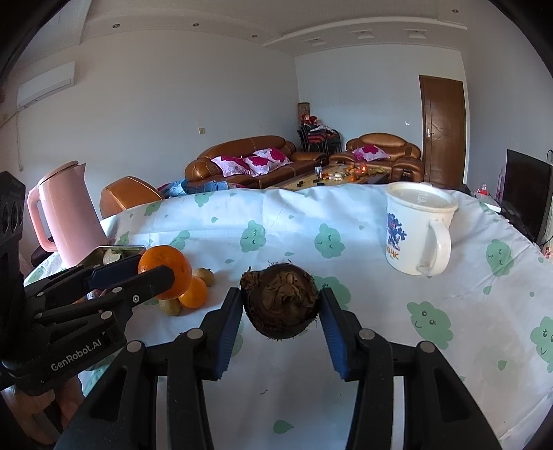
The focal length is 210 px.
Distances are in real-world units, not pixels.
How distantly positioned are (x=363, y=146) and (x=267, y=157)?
1675 millimetres

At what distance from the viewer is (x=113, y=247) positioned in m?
0.285

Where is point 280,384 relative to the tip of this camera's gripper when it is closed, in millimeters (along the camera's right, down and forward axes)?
(0, 78, 9)

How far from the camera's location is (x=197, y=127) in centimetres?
249.7

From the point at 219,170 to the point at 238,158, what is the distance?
306 mm

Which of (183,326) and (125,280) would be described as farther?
(183,326)

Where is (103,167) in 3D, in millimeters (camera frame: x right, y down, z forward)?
(-1977, -806, 1681)

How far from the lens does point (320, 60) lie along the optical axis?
10.546 ft

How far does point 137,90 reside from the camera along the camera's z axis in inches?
65.95

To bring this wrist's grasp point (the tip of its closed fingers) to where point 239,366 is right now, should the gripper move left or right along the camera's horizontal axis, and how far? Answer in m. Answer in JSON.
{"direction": "left", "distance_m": 0.035}

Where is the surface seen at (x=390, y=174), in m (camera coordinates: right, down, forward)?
(1.552, -0.889, 2.559)

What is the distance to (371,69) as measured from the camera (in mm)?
2784

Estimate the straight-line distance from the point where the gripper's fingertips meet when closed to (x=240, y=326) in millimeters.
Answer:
93

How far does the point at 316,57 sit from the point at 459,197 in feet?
15.695

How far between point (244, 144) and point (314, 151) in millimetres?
1504

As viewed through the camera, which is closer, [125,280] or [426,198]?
[125,280]

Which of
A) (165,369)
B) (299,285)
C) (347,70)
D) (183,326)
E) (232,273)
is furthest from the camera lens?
(347,70)

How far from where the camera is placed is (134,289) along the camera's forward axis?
0.351ft

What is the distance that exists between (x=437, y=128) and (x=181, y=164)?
4285mm

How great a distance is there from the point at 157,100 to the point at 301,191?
2.769 meters

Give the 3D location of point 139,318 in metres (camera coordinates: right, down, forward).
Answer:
(-0.172, 0.098, 0.207)

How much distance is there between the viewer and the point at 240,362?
0.523 ft

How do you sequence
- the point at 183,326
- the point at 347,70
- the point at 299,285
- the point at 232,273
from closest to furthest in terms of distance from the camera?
the point at 299,285, the point at 183,326, the point at 232,273, the point at 347,70

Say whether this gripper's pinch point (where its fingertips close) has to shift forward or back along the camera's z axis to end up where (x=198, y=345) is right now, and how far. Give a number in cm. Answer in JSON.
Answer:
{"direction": "back", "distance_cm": 6.0}

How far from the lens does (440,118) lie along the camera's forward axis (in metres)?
2.510

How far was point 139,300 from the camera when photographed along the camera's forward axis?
4.26 inches

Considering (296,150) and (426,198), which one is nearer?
(426,198)
